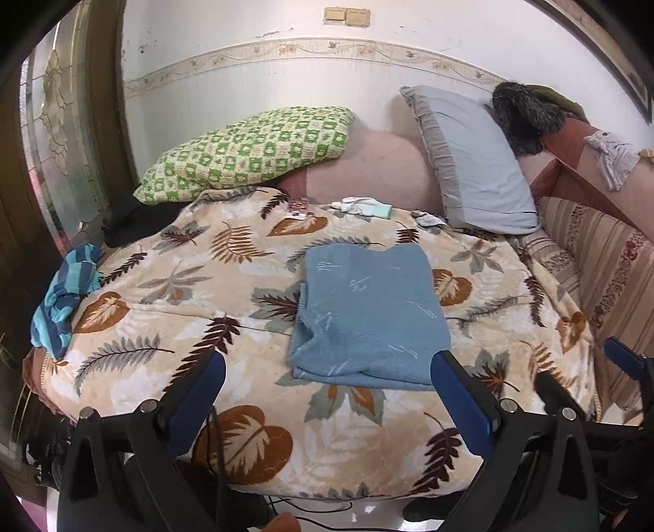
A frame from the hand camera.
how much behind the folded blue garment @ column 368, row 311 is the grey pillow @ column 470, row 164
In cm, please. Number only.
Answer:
20.1
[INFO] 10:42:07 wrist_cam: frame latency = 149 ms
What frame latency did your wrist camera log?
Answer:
The logged frame latency was 149 ms.
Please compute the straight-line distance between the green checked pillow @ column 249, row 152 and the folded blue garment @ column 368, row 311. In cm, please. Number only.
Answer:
54.1
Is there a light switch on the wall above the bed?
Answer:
Yes, there is a beige double switch high on the wall.
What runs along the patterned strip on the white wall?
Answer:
The strip has a small floral or vine-like design on a beige background.
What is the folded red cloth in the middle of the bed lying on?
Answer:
The folded cloth in the middle is blue, not red, and it is lying on a leaf-patterned cover.
